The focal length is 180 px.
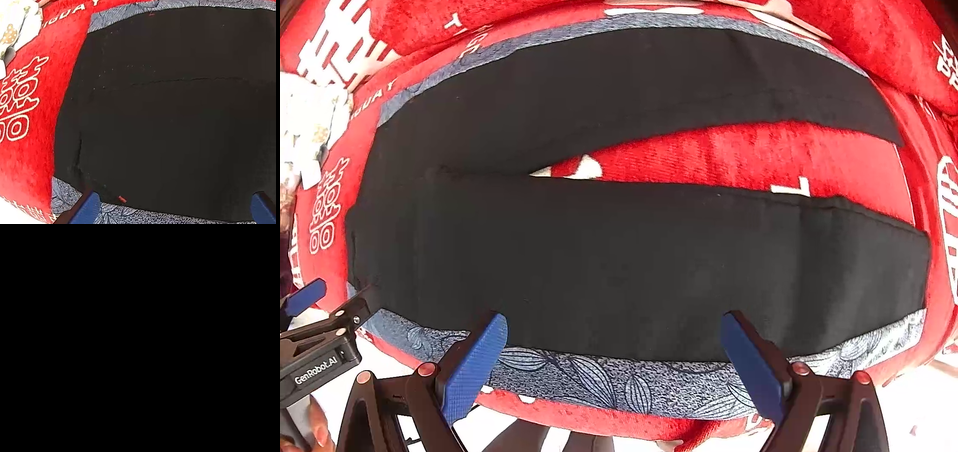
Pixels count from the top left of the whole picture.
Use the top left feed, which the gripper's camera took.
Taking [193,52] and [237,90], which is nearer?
[237,90]

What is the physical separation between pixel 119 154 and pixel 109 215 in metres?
0.07

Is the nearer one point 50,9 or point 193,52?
point 193,52

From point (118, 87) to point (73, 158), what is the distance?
0.341 ft

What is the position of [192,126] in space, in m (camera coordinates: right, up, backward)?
(0.050, -0.014, -0.162)

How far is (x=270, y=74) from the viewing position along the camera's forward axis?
0.15 m

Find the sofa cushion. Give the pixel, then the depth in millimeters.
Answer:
(20,144), 261 millimeters

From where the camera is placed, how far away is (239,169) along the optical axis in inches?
5.16

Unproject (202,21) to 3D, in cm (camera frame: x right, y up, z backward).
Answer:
(7.7, 12.2, -20.7)

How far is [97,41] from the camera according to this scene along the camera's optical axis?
27.3 centimetres

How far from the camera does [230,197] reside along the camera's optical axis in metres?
0.13

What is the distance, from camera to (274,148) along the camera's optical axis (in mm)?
123

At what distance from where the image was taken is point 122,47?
241 mm

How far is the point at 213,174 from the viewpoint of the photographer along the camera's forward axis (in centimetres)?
14.0

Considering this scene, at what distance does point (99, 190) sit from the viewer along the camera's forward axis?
18.6 centimetres

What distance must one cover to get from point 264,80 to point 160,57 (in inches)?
4.70
